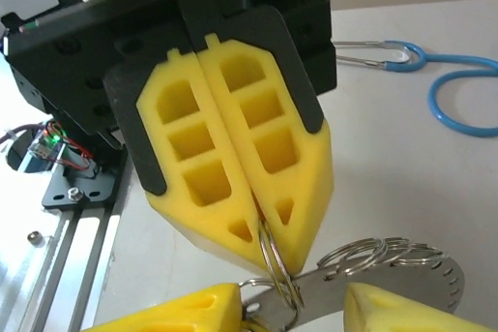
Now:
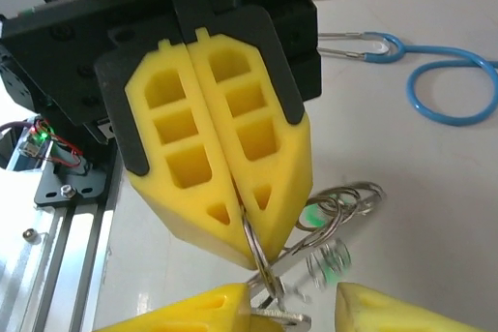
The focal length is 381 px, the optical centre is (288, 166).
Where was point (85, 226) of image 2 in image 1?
[90, 231]
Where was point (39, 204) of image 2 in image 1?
[46, 207]
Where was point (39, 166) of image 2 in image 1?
[49, 169]
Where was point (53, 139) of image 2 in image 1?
[65, 142]
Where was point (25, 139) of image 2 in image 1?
[37, 141]
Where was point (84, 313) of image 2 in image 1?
[83, 320]
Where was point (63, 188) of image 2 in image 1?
[70, 191]
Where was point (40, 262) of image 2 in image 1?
[42, 266]
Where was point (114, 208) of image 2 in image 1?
[121, 213]
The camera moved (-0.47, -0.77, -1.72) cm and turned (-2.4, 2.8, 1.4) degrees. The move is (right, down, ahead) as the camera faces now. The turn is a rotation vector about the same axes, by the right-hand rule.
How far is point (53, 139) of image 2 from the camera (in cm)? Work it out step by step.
In image 1: (65, 142)
Lens distortion: small
Without the rotation = (65, 142) rotated by (2.4, -2.8, -1.4) degrees = (38, 131)
Disparity in x = 38 − 53 = -15 px
Pixels from centre = 38 − 288 = -250 px
Depth = (focal length × move right − pixels from centre × move ahead) / disparity = (381 × (-0.47) − (-250) × (-1.72)) / (-15) = (-179.07 − 430) / (-15) = -609.07 / (-15) = 40.6 cm
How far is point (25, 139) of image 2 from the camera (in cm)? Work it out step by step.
In image 1: (37, 141)
Lens distortion: small
Without the rotation = (37, 141) rotated by (2.4, -2.8, -1.4) degrees = (8, 130)
Disparity in x = 8 − 25 = -17 px
Pixels from centre = 8 − 288 = -280 px
Depth = (focal length × move right − pixels from centre × move ahead) / disparity = (381 × (-0.47) − (-280) × (-1.72)) / (-17) = (-179.07 − 481.6) / (-17) = -660.67 / (-17) = 38.9 cm
